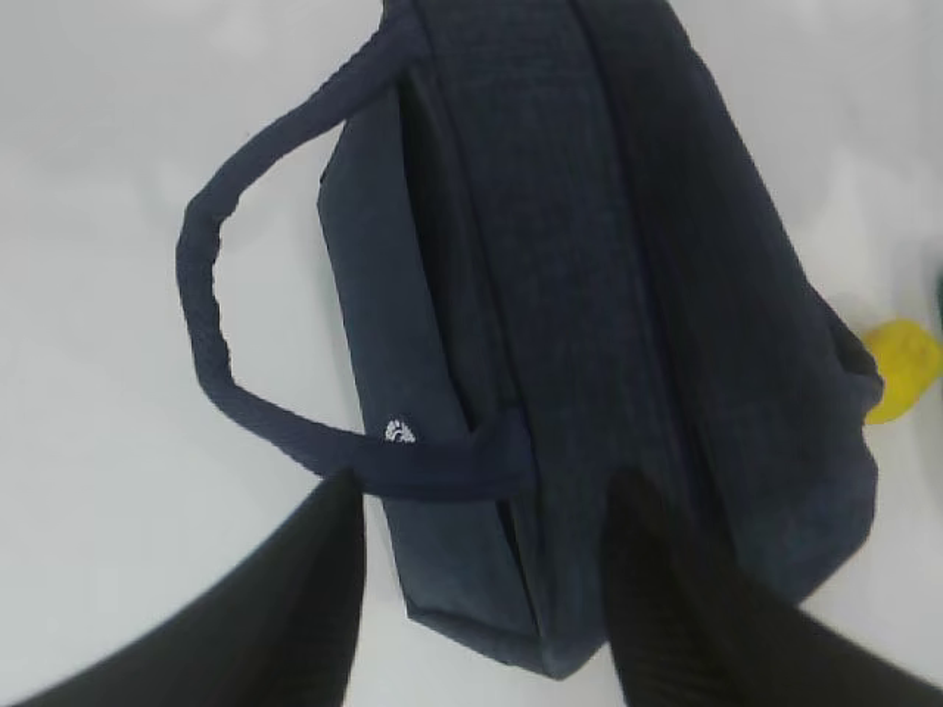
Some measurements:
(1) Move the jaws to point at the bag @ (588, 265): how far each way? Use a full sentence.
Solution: In the plane at right angles to the fingers, the tool must move to align with the bag by 1.1 inches right and 0.9 inches up.
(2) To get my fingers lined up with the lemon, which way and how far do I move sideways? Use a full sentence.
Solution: To line the gripper up with the lemon, it needs to move 9.1 inches right.
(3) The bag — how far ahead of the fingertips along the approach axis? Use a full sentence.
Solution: For the fingertips to be even with the bag, the arm must advance 3.3 inches.
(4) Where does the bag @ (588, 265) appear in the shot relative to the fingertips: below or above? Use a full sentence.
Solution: The bag @ (588, 265) appears above the fingertips in the shot.
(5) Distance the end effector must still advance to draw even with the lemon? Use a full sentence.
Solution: Along where the gripper points, the separation between its tips and the lemon is 10.5 inches.
